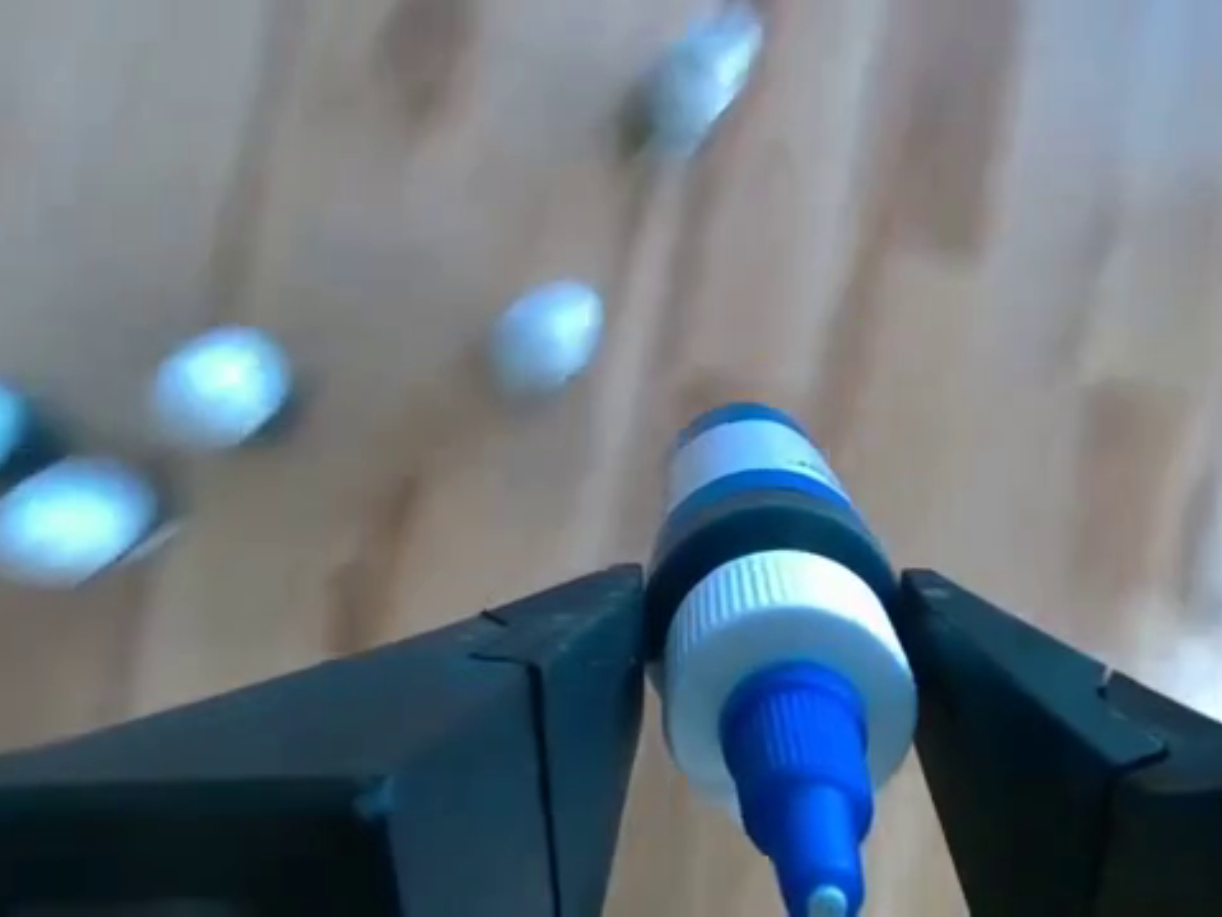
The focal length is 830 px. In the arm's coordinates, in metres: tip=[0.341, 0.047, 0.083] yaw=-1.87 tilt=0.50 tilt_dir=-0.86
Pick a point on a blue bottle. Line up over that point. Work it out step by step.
Blue bottle: at (752, 548)
Where the gripper would land: (783, 601)
Gap right in the image ≈ -0.009 m
Gap up in the image ≈ 0.008 m
Image right, in the arm's axes = (cos(yaw), sin(yaw)) = (cos(-1.87), sin(-1.87)) = (-0.295, -0.956)
Image up, in the arm's axes = (-sin(yaw), cos(yaw)) = (0.956, -0.295)
Move = gap right × image right + gap up × image up = -0.009 × (-0.295, -0.956) + 0.008 × (0.956, -0.295) = (0.010, 0.006) m
Target = tip + move = (0.341, 0.047) + (0.010, 0.006) = (0.351, 0.053) m
Length of the move = √(0.010² + 0.006²) = 0.012 m
Lined up already (within 0.02 m)? 0.012 < 0.02, so yes
